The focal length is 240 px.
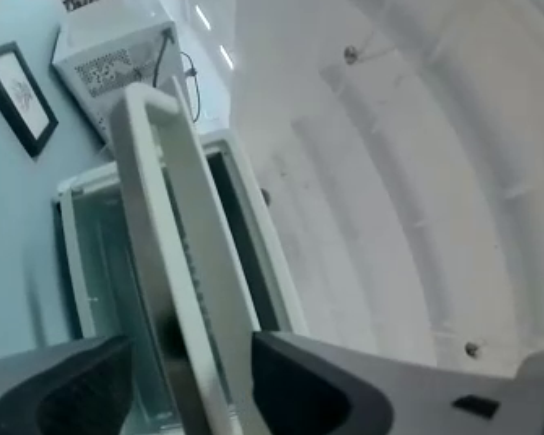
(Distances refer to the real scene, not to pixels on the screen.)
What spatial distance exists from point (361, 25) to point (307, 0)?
71.3cm

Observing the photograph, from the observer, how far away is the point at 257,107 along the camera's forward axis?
13.905ft

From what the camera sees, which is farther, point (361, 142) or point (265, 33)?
point (361, 142)

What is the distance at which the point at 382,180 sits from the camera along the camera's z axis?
354.7 centimetres

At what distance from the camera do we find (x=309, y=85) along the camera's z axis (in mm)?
4098

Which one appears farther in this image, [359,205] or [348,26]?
[359,205]

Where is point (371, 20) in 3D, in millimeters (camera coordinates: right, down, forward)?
(1312, -2244, 2505)

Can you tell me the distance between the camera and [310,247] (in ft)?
19.991

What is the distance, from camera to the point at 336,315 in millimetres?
5756

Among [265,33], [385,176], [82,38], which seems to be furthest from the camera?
[385,176]

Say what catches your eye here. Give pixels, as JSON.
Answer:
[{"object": "door", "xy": [187, 307]}, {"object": "handle", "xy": [171, 208]}]

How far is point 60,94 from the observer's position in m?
0.320

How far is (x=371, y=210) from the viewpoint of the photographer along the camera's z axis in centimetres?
405.4

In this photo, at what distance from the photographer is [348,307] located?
5.301m

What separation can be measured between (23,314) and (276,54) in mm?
3927

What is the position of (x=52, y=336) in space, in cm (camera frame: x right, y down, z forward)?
(-21.7, 13.1, 17.1)

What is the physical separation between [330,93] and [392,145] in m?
1.351

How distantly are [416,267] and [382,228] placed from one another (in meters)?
0.780
